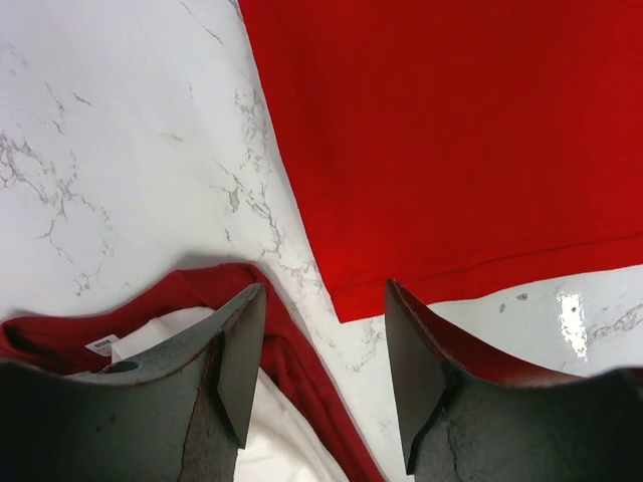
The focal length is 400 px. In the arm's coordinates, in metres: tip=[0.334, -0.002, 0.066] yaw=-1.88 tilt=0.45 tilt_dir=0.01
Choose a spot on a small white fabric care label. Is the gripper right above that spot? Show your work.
Small white fabric care label: at (101, 346)
Where the gripper would land: (340, 232)
Gap right in the picture: about -0.146 m
Gap up in the picture: about -0.080 m
Picture right, in the arm's axes = (cos(yaw), sin(yaw)) = (cos(-1.88), sin(-1.88)) = (-0.304, -0.953)
Picture up, in the arm's axes = (-sin(yaw), cos(yaw)) = (0.953, -0.304)
Move = gap right * picture right + gap up * picture up = -0.146 * (-0.304, -0.953) + (-0.080) * (0.953, -0.304) = (-0.032, 0.163) m
Target = tip + move = (0.334, -0.002) + (-0.032, 0.163) = (0.302, 0.161) m
Length of the move = sqrt((-0.032)^2 + 0.163^2) = 0.166 m
Lined up (within 0.02 m)? 0.166 >= 0.02, so no
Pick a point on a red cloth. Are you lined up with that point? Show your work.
Red cloth: at (52, 343)
Where the gripper would land: (340, 232)
Gap right in the picture: about -0.189 m
Gap up in the picture: about -0.089 m
Picture right, in the arm's axes = (cos(yaw), sin(yaw)) = (cos(-1.88), sin(-1.88)) = (-0.304, -0.953)
Picture up, in the arm's axes = (-sin(yaw), cos(yaw)) = (0.953, -0.304)
Move = gap right * picture right + gap up * picture up = -0.189 * (-0.304, -0.953) + (-0.089) * (0.953, -0.304) = (-0.027, 0.207) m
Target = tip + move = (0.334, -0.002) + (-0.027, 0.207) = (0.307, 0.205) m
Length of the move = sqrt((-0.027)^2 + 0.207^2) = 0.209 m
Lined up (within 0.02 m)? 0.209 >= 0.02, so no
